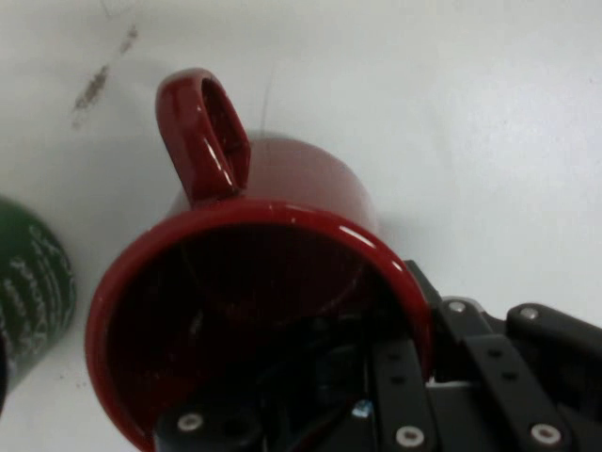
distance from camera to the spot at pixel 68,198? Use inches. 9.4
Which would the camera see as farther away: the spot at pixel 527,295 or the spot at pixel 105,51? spot at pixel 527,295
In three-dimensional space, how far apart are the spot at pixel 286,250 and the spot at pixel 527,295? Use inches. 4.5
